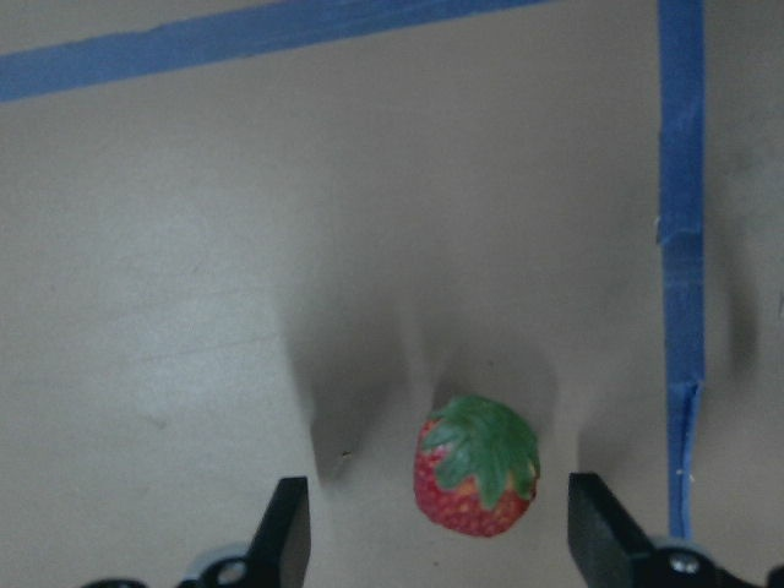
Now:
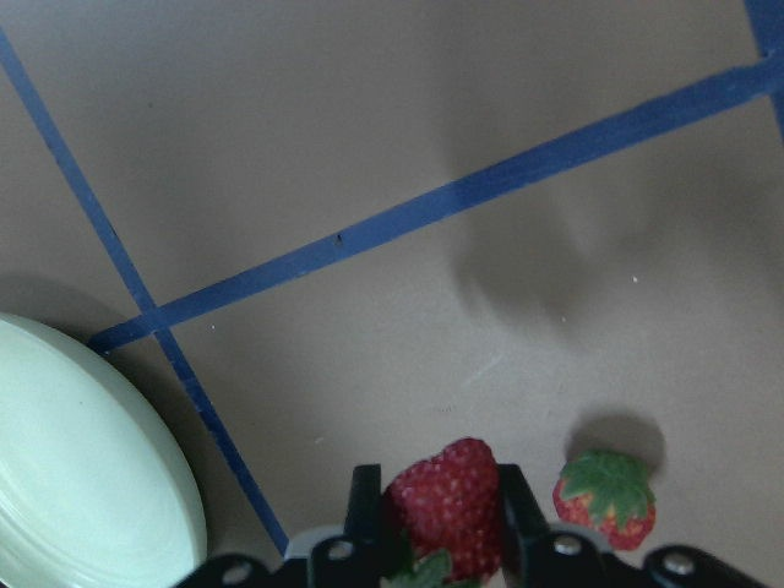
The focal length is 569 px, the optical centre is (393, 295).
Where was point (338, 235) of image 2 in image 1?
out of view
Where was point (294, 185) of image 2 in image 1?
out of view
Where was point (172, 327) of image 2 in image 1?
out of view
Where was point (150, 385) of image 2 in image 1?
out of view
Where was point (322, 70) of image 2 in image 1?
out of view
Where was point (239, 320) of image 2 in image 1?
out of view
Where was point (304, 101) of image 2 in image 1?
out of view
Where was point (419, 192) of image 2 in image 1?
out of view
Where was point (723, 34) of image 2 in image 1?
out of view
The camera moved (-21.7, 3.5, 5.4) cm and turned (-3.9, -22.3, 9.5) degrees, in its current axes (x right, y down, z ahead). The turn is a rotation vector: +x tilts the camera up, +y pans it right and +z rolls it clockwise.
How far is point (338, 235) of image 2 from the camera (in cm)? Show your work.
Same point in image 1: out of view, so can't triangulate
Depth ≈ 20.1 cm
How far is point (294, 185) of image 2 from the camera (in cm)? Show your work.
Same point in image 1: out of view, so can't triangulate
Depth ≈ 19.9 cm
